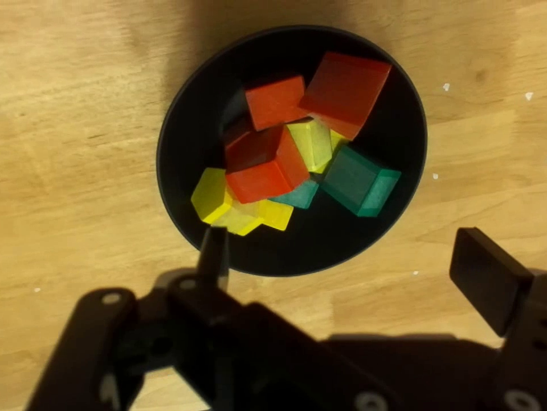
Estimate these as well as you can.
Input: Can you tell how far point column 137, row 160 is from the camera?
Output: approximately 31.5 cm
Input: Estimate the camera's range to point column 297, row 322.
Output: approximately 42.9 cm
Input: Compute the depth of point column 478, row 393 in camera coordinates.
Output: approximately 8.0 cm
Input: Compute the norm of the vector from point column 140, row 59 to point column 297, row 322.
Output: approximately 28.8 cm
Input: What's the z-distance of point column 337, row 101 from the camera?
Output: approximately 25.2 cm
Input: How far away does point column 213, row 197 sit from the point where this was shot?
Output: approximately 28.3 cm
